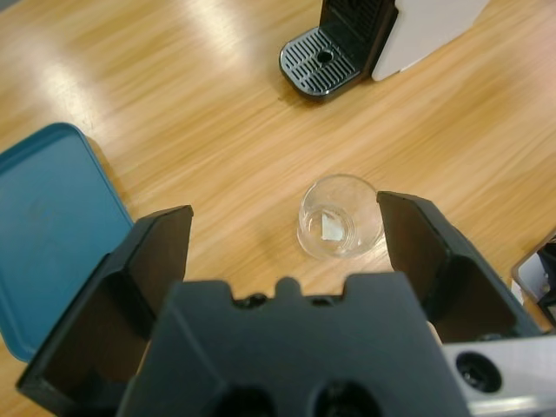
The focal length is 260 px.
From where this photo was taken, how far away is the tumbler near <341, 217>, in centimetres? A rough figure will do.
about 30 cm
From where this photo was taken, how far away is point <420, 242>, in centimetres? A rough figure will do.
about 9 cm
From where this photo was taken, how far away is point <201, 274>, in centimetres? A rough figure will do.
about 28 cm
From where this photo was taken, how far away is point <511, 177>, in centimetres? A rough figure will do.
about 31 cm
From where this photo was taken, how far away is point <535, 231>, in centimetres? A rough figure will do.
about 30 cm
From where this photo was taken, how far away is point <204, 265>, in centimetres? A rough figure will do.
about 28 cm
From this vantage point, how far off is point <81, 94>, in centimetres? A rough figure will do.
about 32 cm
